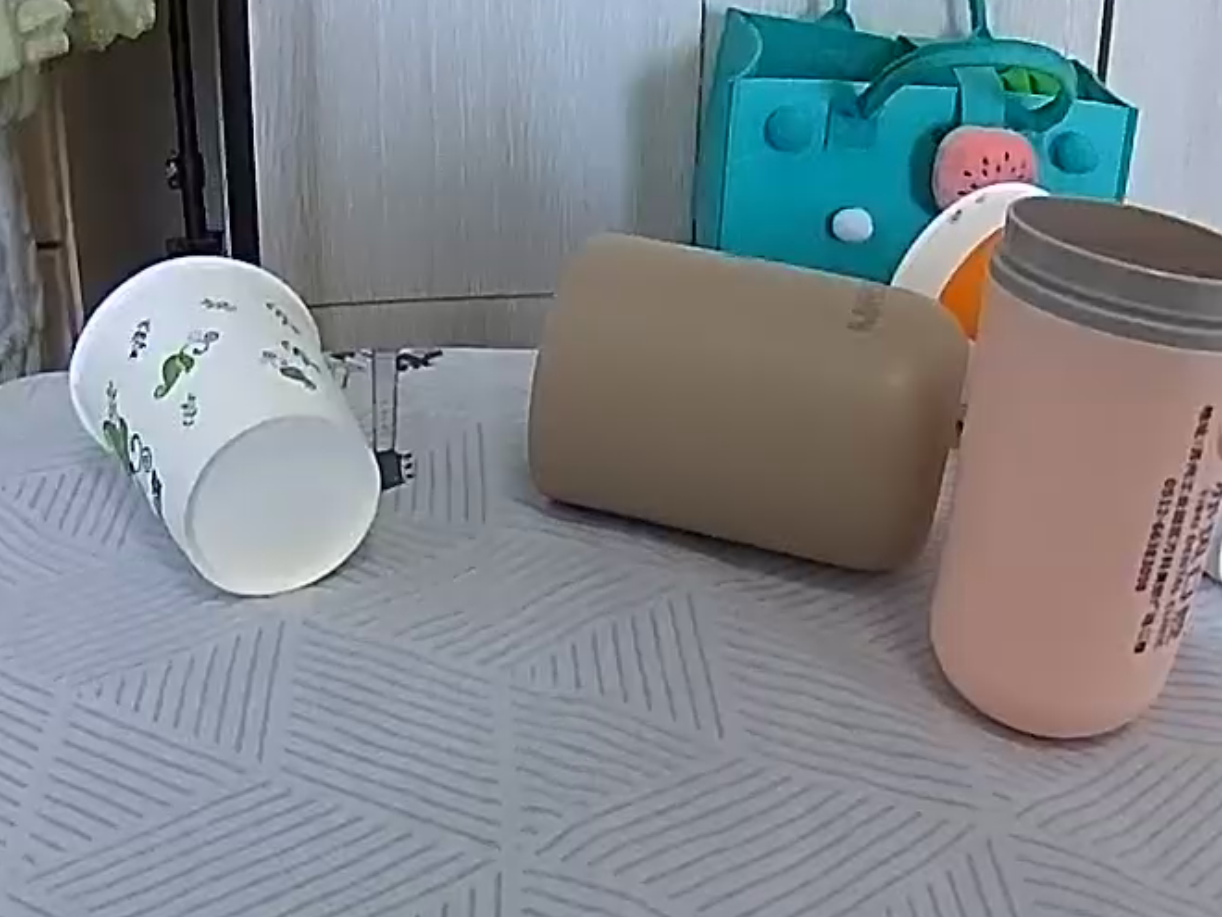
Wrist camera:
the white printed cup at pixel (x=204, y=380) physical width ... 5.9 cm
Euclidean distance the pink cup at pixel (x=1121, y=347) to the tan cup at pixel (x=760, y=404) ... 10.8 cm
